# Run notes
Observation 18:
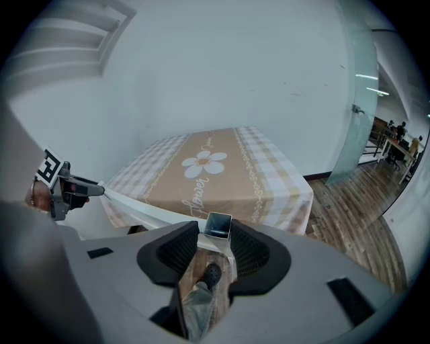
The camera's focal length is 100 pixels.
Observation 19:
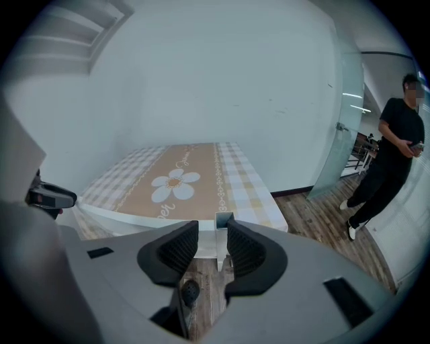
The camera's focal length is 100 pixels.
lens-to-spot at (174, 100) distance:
592 millimeters
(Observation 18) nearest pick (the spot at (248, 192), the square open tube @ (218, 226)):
the square open tube @ (218, 226)
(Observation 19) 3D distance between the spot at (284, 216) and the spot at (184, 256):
1258 millimeters
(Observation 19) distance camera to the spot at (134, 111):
588 millimeters
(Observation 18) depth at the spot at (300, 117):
646 millimeters
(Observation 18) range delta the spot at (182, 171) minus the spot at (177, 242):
274 millimeters
